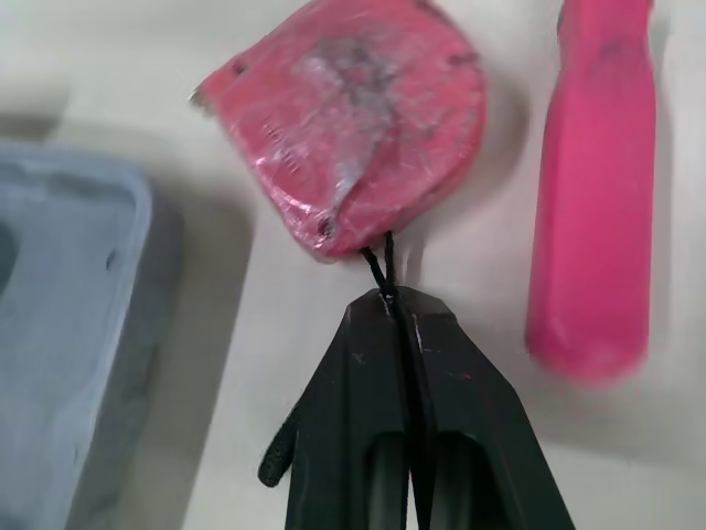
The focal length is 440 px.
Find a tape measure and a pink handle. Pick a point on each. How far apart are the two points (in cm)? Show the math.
Tape measure: at (354, 122), depth ≈ 9.3 cm
Pink handle: at (590, 189), depth ≈ 8.3 cm
Difference across the image ≈ 4.8 cm
Depth difference = 9.3 - 8.3 = 1.0 cm
Total distance = sqrt(difference across the image^2 + depth difference^2) = sqrt(4.8^2 + 1.0^2) = 4.9 cm
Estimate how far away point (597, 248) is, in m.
0.081
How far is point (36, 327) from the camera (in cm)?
11.3
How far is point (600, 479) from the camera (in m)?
0.086
